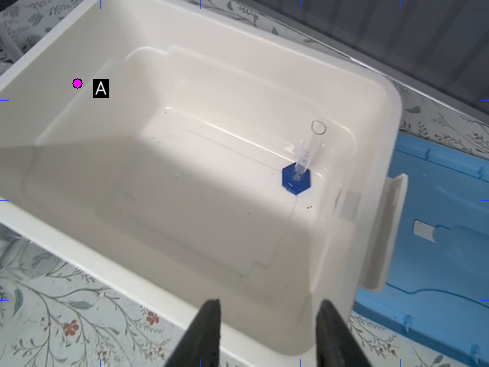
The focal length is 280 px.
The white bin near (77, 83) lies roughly 30.8 centimeters from the fingertips.
